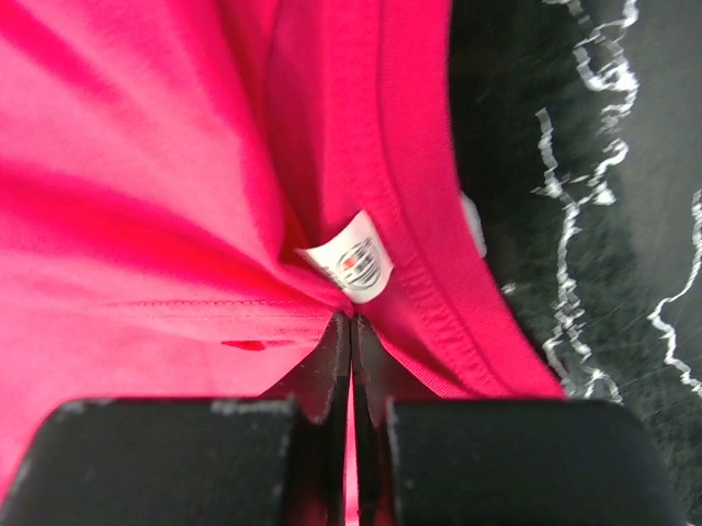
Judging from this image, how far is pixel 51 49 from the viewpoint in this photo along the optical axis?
0.12 metres

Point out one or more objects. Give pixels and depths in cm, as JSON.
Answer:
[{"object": "white label", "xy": [353, 263], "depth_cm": 13.4}]

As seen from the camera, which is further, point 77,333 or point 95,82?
point 77,333

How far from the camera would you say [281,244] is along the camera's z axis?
13.9 centimetres

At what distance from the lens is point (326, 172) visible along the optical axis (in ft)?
0.42

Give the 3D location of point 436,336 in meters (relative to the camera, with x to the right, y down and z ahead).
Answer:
(0.028, 0.024, 0.152)

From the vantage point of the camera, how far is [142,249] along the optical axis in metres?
0.15

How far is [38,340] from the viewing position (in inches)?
8.06

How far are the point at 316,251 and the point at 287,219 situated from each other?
16 millimetres

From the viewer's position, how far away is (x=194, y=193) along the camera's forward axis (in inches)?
5.34

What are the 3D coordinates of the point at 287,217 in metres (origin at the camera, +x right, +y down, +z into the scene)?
(-0.022, -0.016, 0.139)

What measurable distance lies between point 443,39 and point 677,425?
0.527ft

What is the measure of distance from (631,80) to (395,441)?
116 mm

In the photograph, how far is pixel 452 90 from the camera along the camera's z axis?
117 millimetres

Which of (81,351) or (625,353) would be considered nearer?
(625,353)

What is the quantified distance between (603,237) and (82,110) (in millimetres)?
163

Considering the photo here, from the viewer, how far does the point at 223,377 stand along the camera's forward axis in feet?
0.64
